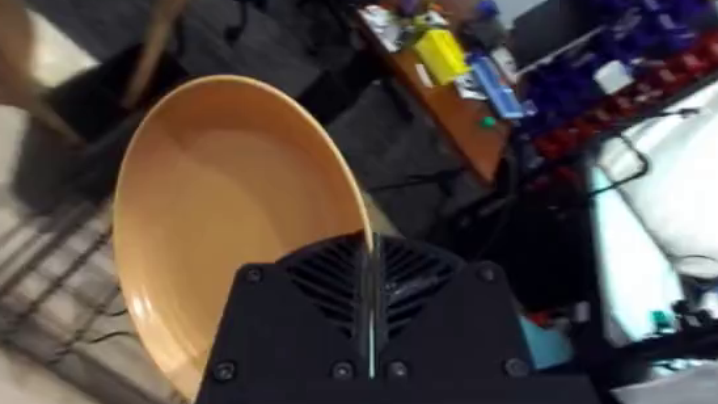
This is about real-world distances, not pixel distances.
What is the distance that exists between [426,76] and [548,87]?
283.2cm

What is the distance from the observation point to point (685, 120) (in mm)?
2077

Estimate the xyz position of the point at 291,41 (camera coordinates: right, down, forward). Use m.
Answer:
(-0.355, -0.848, 2.527)

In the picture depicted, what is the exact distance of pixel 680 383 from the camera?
1.203 metres

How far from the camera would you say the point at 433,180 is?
8.182 feet

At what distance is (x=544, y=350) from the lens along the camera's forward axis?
4.829 feet

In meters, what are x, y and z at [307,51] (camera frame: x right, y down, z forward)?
(-0.280, -0.816, 2.600)

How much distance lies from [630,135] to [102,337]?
2.345 meters

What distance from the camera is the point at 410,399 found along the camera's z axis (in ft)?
0.340

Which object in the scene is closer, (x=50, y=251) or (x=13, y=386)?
(x=13, y=386)

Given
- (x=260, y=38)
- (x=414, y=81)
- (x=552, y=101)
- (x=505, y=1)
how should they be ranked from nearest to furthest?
(x=414, y=81), (x=260, y=38), (x=505, y=1), (x=552, y=101)

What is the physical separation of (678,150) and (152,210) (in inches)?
96.16

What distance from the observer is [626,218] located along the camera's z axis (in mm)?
2154

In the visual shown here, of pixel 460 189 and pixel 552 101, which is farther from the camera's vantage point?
pixel 552 101

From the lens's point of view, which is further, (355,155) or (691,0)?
(691,0)

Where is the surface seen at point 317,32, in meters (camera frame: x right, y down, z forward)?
(-0.238, -0.983, 2.769)

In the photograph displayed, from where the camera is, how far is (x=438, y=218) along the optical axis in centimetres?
277.0

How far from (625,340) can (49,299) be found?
145.7 cm

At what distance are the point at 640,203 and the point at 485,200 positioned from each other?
759 mm

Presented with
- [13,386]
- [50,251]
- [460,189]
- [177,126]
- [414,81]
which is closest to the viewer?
[177,126]

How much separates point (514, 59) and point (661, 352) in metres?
1.802

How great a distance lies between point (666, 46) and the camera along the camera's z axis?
347.0 centimetres

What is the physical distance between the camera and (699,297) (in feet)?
7.147
